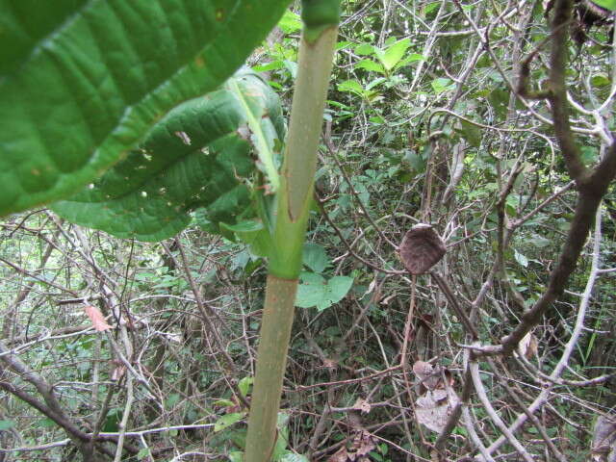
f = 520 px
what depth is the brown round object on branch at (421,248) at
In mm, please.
548 mm
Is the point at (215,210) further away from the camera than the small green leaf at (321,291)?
no
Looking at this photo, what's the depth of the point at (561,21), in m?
0.361 m
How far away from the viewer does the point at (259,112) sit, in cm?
46.5 cm
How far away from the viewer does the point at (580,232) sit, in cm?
39.6 cm
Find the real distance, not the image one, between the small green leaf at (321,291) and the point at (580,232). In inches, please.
20.8 in
